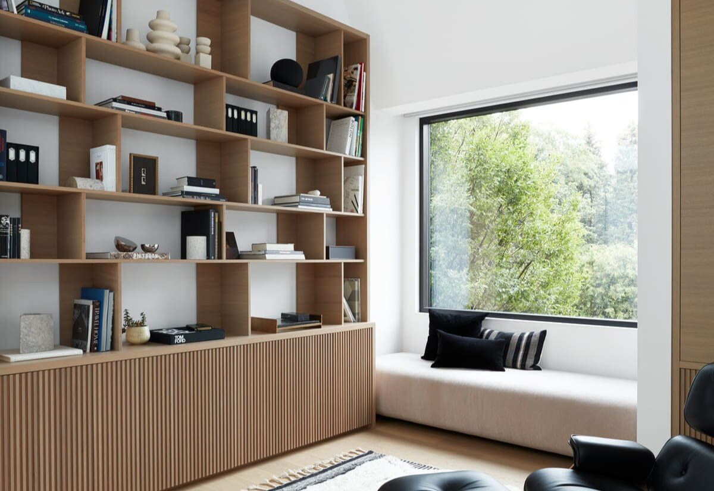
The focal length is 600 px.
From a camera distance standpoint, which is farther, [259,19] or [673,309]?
[259,19]

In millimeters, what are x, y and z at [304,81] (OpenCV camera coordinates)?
(-370, -1166, 4297)

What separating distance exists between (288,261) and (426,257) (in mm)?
1710

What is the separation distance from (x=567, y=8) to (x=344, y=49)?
1581 millimetres

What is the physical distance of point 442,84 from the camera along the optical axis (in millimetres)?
4379

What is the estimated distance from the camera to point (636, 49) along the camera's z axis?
3.57 metres

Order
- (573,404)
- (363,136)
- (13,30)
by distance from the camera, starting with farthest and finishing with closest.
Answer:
(363,136)
(573,404)
(13,30)

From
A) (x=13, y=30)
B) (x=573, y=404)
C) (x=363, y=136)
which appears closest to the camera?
(x=13, y=30)

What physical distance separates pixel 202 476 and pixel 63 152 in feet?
5.92

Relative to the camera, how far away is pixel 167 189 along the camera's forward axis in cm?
340

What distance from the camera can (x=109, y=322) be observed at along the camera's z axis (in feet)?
9.43

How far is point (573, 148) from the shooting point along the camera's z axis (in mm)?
4289

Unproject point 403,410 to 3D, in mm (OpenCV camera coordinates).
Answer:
(324, 1142, 4195)

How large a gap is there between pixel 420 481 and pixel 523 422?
62.1 inches

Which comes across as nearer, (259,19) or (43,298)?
(43,298)

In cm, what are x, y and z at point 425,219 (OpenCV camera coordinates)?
(57, -22, 506)

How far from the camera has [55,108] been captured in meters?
2.77

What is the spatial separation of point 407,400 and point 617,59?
256cm

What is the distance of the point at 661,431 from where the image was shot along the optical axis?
2.80 m

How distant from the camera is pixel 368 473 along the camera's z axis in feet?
10.8

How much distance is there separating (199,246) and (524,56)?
8.00 feet

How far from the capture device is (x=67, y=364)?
2.63 meters
